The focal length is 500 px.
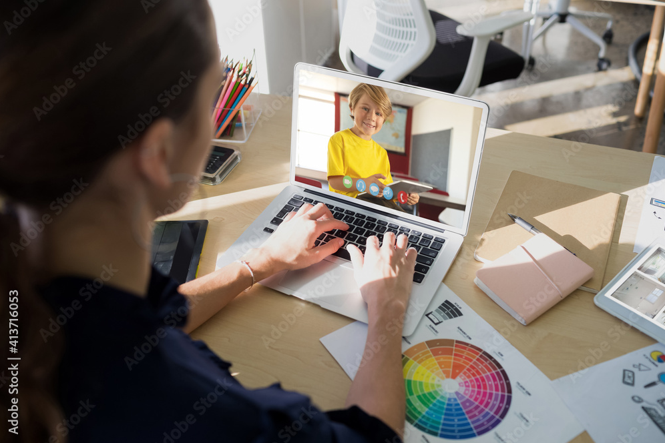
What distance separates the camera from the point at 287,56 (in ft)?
8.43

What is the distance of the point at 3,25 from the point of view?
433mm

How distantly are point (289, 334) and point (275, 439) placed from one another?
0.32 metres

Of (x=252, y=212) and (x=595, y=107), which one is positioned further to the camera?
(x=595, y=107)

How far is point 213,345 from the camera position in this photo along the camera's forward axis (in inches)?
33.1

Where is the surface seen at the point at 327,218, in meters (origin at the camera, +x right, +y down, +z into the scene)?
(-0.01, -0.01, 1.02)

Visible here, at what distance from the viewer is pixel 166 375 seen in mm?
537

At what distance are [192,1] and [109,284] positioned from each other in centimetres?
30

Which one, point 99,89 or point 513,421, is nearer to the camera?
point 99,89

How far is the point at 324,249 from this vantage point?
96cm

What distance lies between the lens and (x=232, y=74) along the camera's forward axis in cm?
131

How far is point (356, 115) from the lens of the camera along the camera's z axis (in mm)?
995

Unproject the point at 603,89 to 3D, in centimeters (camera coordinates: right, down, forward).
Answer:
(156, -76, 290)

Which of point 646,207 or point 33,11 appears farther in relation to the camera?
point 646,207

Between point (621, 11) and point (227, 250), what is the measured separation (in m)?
3.75

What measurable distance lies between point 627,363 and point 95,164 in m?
0.79

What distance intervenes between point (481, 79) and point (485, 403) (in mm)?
1467

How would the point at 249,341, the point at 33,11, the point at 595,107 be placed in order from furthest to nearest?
1. the point at 595,107
2. the point at 249,341
3. the point at 33,11

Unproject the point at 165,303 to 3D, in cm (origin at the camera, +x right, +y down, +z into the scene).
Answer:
(-23, 11, 68)

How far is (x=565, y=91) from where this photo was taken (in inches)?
114

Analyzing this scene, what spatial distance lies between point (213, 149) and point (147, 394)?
33.1 inches

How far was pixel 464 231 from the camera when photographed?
39.1 inches

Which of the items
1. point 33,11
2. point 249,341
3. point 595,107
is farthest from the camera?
point 595,107
